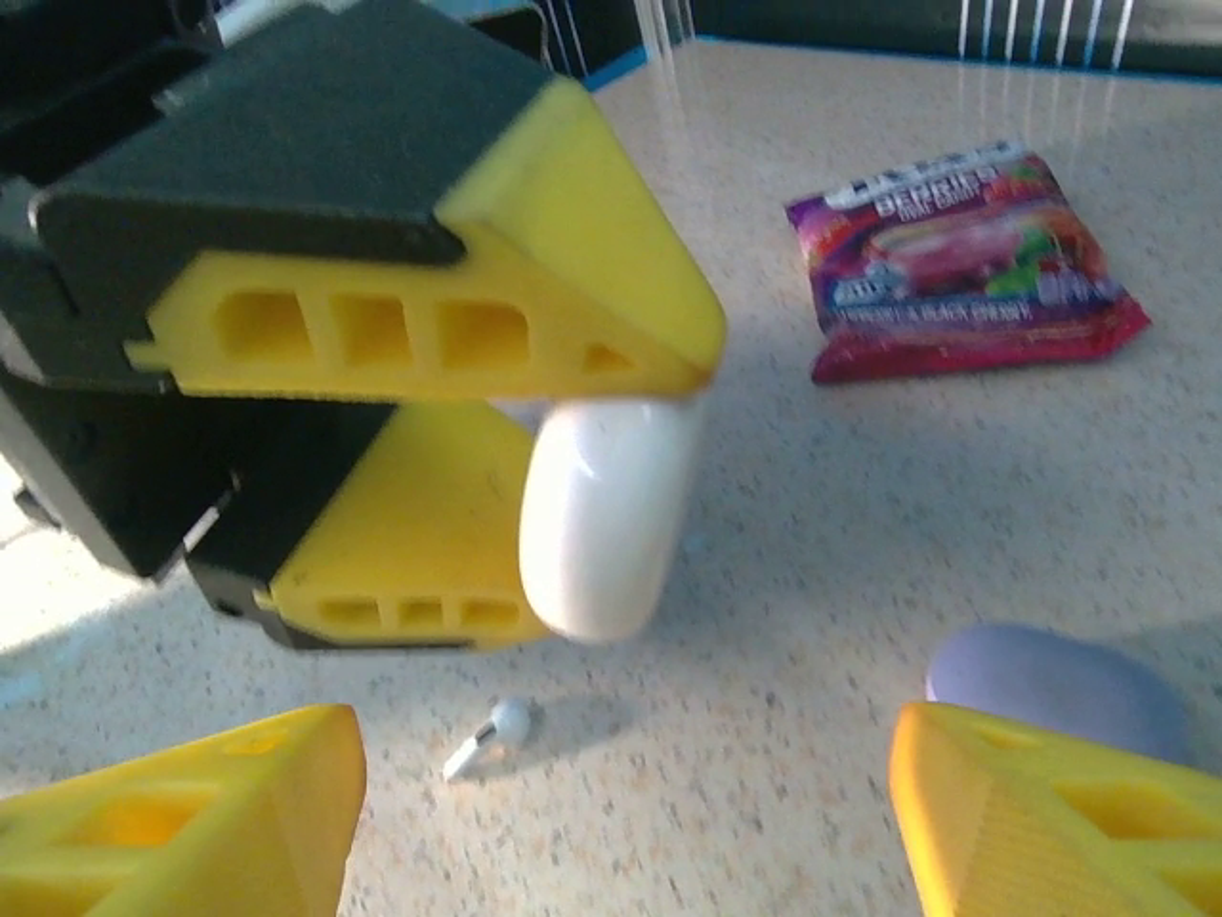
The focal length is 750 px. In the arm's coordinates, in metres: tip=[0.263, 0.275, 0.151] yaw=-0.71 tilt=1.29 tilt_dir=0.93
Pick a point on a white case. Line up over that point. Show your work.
White case: at (600, 509)
Spot straight below the gripper: below the image
Offset right in the image: about 0.003 m
Offset up in the image: about 0.018 m
Image right, in the arm's axes = (cos(yaw), sin(yaw)) = (cos(-0.71), sin(-0.71)) = (0.758, -0.652)
Image up, in the arm's axes = (-sin(yaw), cos(yaw)) = (0.652, 0.758)
Move = offset right * image right + offset up * image up = 0.003 * (0.758, -0.652) + 0.018 * (0.652, 0.758) = (0.014, 0.012) m
Target = tip + move = (0.263, 0.275) + (0.014, 0.012) = (0.277, 0.287) m
Distance to move = sqrt(0.014^2 + 0.012^2) = 0.018 m
Already lined up (within 0.02 m)? 0.018 < 0.02, so yes
